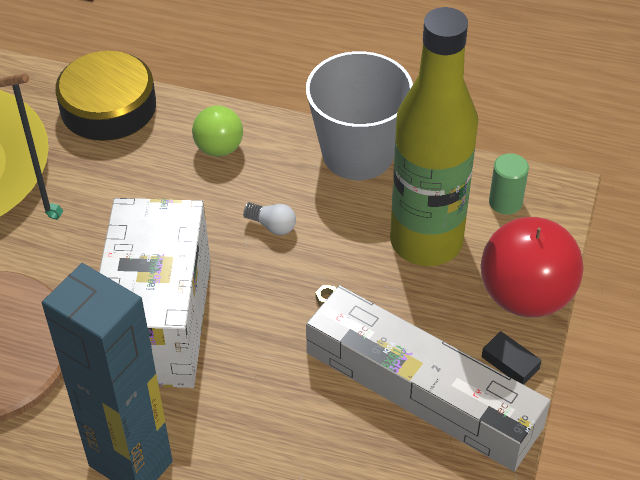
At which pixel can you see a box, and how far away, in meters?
(109, 375), 0.791 meters

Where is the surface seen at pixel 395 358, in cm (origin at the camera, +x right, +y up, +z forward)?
(5.5, -8.6, 94.0)

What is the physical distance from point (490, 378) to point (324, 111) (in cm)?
29.8

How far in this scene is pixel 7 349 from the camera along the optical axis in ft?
3.21

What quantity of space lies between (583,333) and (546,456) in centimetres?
22.0

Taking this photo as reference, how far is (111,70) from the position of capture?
1.14 meters

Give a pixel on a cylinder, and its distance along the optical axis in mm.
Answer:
(508, 183), 1046 mm

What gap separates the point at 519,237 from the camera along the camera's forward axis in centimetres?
97.1

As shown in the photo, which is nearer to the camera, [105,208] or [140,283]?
[140,283]

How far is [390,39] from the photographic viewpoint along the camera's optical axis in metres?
2.33

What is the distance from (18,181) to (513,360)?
43.6cm

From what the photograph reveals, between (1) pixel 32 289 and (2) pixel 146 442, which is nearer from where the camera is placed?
(2) pixel 146 442

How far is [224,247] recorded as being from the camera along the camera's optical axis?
105.7 centimetres

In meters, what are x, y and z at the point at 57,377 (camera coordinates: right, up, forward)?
(-0.195, -0.102, 0.966)

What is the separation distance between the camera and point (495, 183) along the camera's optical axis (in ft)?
3.47

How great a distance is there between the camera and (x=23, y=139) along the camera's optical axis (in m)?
1.12

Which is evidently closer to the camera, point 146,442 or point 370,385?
point 146,442

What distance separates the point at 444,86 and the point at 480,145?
50.03 inches

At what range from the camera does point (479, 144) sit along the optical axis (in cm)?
216.7
